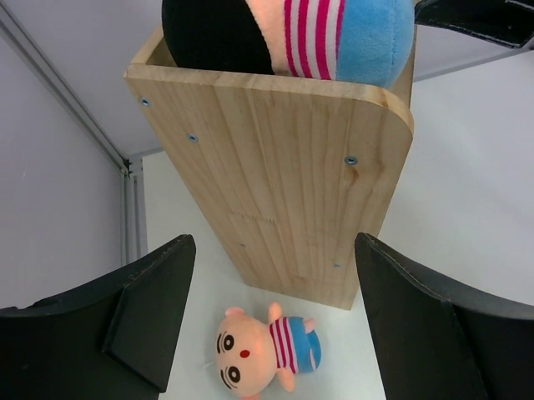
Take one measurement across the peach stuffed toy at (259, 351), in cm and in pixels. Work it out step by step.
Physical span ~ 16.4 cm
Edges: (215, 357), (319, 344)
Apparent span = sqrt((319 - 215)**2 + (357 - 344)**2) = 105 px
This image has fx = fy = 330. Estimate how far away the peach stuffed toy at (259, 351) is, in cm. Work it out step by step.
Distance = focal length * physical span / apparent span = 330 * 16.4 / 105 = 51.5 cm
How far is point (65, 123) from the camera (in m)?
0.649
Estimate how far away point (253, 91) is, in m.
0.206
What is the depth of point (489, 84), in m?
0.827
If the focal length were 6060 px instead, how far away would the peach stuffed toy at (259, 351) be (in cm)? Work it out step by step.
Distance = focal length * physical span / apparent span = 6060 * 16.4 / 105 = 946.5 cm
